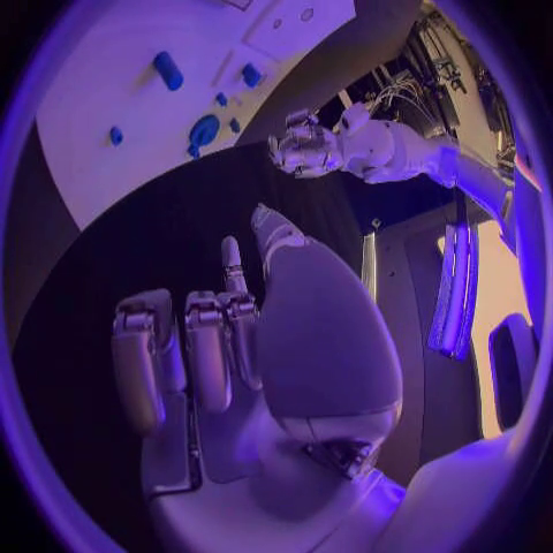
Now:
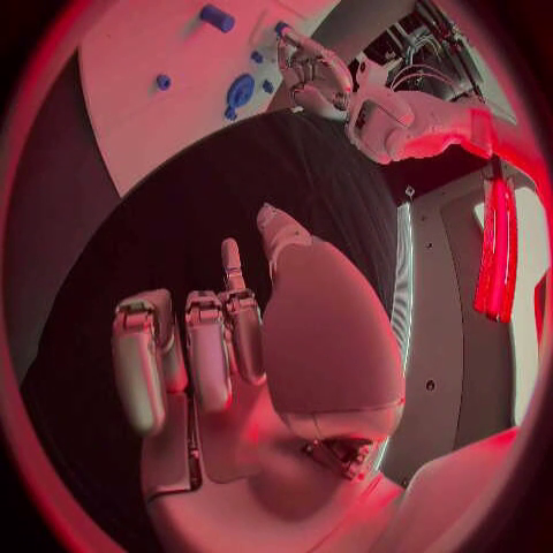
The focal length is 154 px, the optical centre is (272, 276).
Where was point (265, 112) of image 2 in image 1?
[233, 147]
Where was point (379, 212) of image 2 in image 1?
[345, 242]
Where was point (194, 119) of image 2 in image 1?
[155, 158]
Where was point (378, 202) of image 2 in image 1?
[344, 232]
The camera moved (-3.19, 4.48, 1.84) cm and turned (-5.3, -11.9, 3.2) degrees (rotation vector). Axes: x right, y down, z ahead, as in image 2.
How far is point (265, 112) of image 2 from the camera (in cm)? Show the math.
Match in image 1: (233, 147)
Lens distortion: too large to triangulate
Depth by eye ~ 34.1 cm
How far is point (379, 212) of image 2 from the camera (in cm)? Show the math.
Match in image 1: (345, 242)
Lens distortion: too large to triangulate
Depth by eye ~ 143.7 cm
